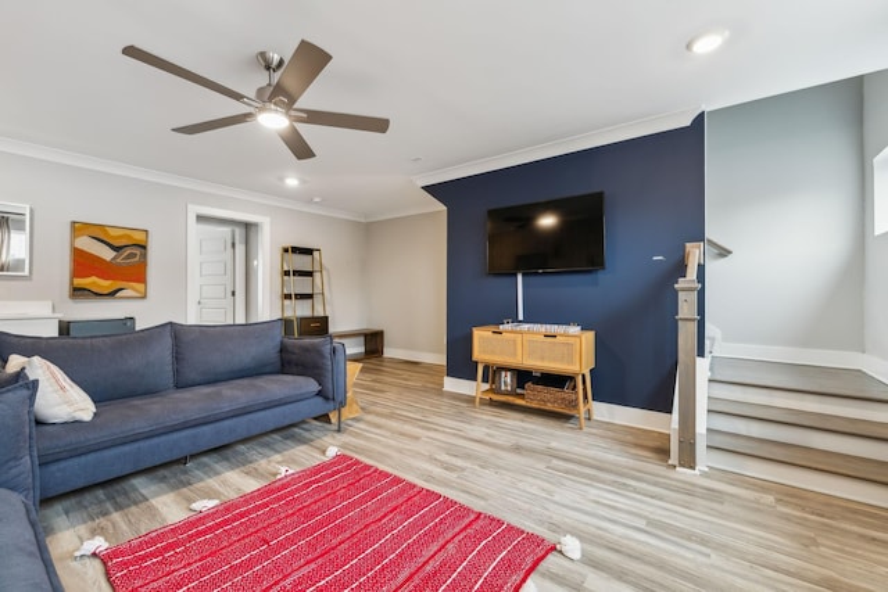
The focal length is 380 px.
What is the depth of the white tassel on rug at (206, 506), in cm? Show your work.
Opposite edges: (188, 508), (220, 502)
Real span ≈ 16.5 cm
Apparent span = √((220 − 188)² + (508 − 502)²) = 33 px
Distance from the camera = focal length × real span ÷ apparent span = 380 × 16.5 ÷ 33 = 190.0 cm
